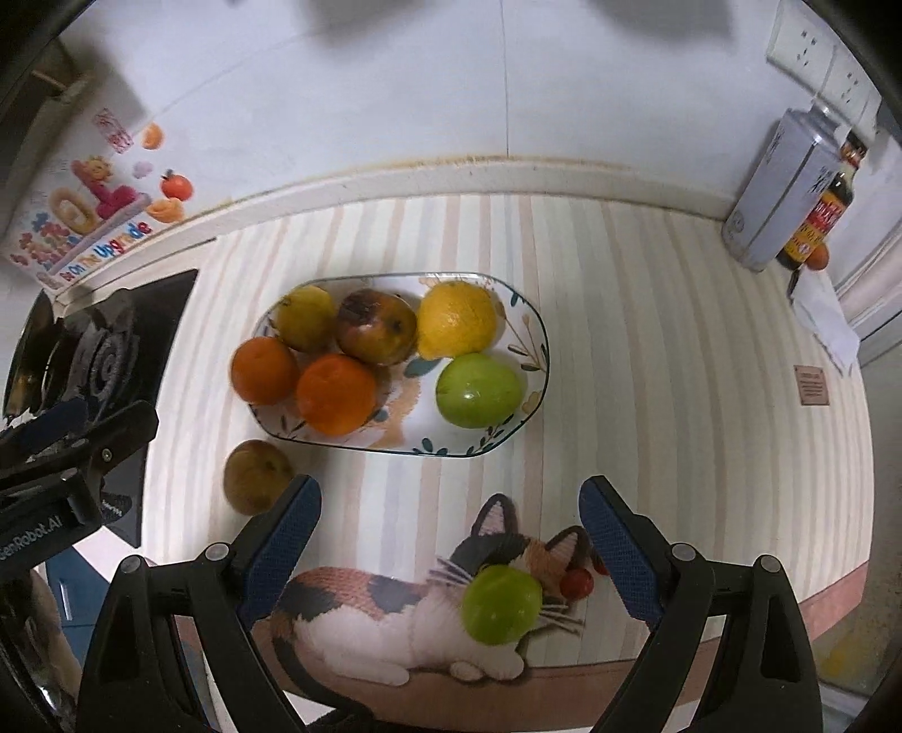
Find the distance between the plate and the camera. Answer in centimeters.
Around 27.7 centimetres
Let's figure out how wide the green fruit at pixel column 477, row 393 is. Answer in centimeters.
Around 5.7 centimetres
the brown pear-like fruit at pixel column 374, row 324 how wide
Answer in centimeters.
Around 6.2 centimetres
